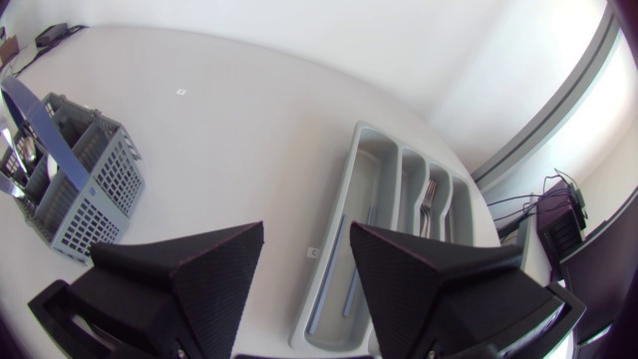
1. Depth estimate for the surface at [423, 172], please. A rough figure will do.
about 375 millimeters
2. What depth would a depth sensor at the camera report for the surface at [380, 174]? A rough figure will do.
about 395 millimeters
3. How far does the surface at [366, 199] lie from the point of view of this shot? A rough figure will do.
about 364 millimeters
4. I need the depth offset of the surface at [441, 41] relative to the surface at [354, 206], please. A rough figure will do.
about 113 millimeters
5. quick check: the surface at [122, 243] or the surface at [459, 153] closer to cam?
the surface at [122, 243]
